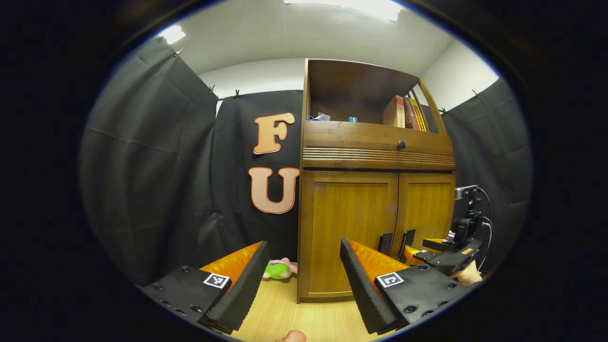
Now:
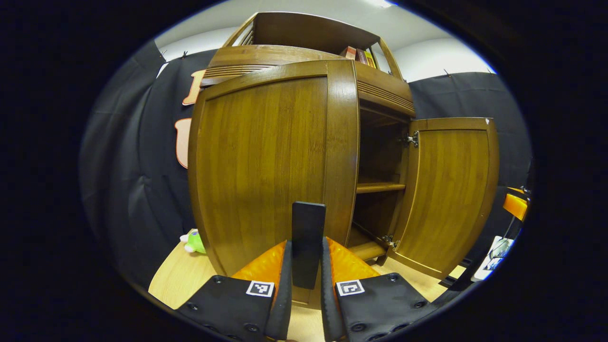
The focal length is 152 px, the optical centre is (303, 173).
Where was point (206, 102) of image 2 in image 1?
[316, 183]
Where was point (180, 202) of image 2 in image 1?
[251, 237]
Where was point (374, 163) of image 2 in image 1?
hidden
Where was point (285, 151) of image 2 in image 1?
[378, 227]
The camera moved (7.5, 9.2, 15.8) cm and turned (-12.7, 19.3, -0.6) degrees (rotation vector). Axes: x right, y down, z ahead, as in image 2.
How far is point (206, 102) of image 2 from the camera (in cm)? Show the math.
Match in image 1: (316, 183)
Lens distortion: too large to triangulate
Depth ≈ 20.3 cm
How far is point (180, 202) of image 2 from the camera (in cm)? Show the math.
Match in image 1: (251, 237)
Lens distortion: too large to triangulate
Depth ≈ 65.3 cm
